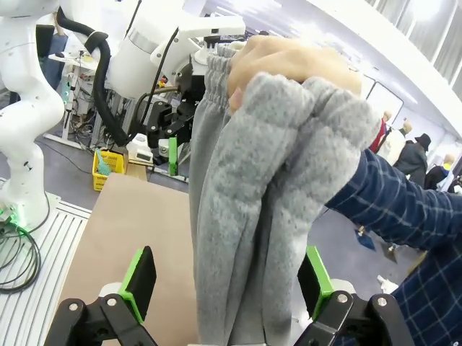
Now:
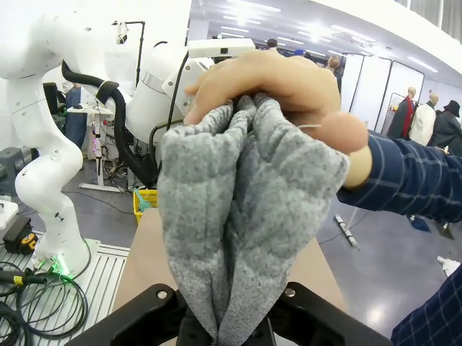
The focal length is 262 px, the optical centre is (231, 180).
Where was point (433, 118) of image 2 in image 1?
[402, 145]
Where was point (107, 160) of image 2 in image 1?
[75, 114]
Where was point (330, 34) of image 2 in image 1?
[322, 41]
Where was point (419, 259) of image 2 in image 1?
[359, 274]
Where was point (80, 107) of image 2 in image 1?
[62, 55]
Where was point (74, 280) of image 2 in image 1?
[30, 233]
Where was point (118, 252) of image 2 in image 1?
[76, 212]
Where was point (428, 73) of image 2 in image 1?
[407, 102]
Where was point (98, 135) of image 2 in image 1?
[73, 87]
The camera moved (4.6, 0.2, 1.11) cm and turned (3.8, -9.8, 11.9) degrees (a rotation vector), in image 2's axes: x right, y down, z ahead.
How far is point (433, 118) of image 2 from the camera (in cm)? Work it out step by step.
In image 1: (402, 145)
Lens distortion: too large to triangulate
Estimated depth ~ 268.5 cm
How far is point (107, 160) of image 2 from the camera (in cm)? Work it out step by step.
In image 1: (75, 114)
Lens distortion: too large to triangulate
Estimated depth ~ 258.0 cm
